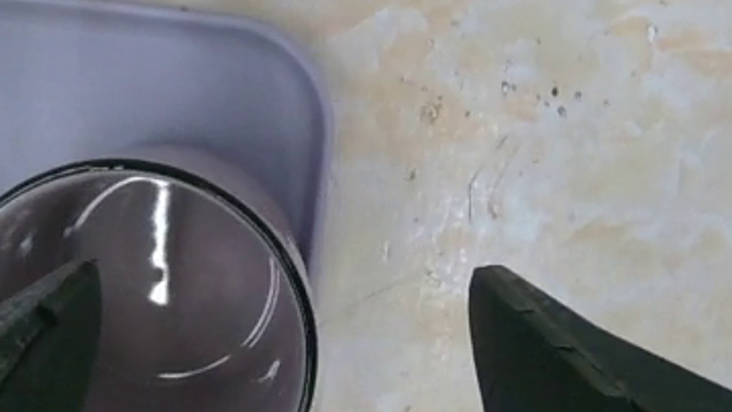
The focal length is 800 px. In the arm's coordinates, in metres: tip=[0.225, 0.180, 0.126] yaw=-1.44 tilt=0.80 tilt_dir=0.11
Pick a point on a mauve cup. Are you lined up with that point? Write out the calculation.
Mauve cup: at (143, 351)
Where the gripper would land if it went straight down: (280, 210)
Gap right in the image ≈ -0.045 m
Gap up in the image ≈ -0.049 m
Image right, in the arm's axes = (cos(yaw), sin(yaw)) = (cos(-1.44), sin(-1.44)) = (0.130, -0.991)
Image up, in the arm's axes = (-sin(yaw), cos(yaw)) = (0.991, 0.130)
Move = gap right × image right + gap up × image up = -0.045 × (0.130, -0.991) + (-0.049) × (0.991, 0.130) = (-0.054, 0.038) m
New position = tip + move = (0.225, 0.180) + (-0.054, 0.038) = (0.171, 0.218) m
Length of the move = √((-0.054)² + 0.038²) = 0.066 m
Lined up (within 0.02 m)? 0.066 ≥ 0.02, so no
